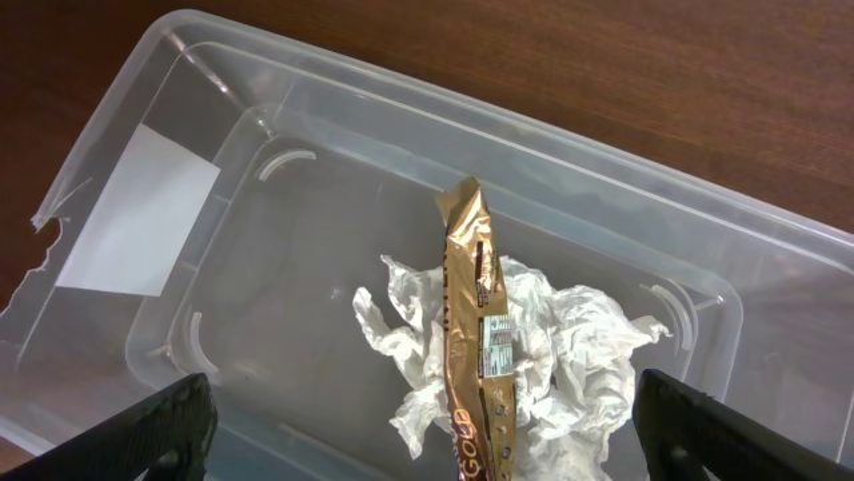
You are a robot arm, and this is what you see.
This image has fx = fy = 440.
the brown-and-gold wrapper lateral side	right
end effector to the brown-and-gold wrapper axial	9.5 cm
